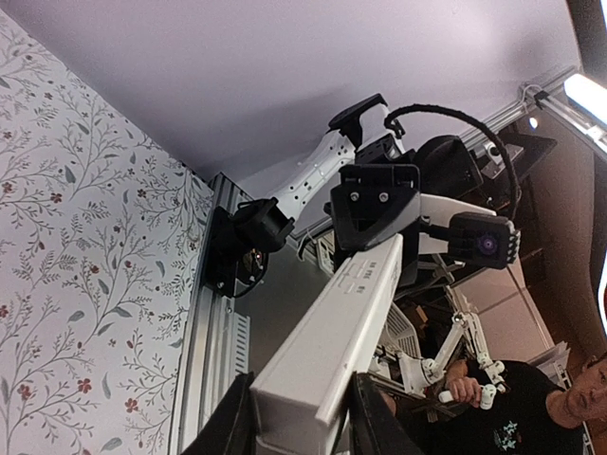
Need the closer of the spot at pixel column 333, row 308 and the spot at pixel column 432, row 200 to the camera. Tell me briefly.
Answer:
Looks like the spot at pixel column 333, row 308.
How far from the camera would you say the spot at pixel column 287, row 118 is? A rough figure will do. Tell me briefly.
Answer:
The camera is 66 cm from the spot at pixel column 287, row 118.
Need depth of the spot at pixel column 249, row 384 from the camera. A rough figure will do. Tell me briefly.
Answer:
9 cm from the camera.
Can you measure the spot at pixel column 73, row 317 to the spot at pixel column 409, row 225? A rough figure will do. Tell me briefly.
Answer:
My estimate is 37 cm.
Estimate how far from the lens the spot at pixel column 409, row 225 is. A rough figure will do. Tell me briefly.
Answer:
21 cm from the camera.
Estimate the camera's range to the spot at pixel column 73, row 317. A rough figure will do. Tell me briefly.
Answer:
Its depth is about 31 cm.
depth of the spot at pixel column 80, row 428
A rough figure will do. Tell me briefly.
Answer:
Somewhere near 24 cm.
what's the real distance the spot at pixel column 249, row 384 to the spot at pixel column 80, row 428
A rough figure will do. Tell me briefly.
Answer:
It comes to 32 cm.
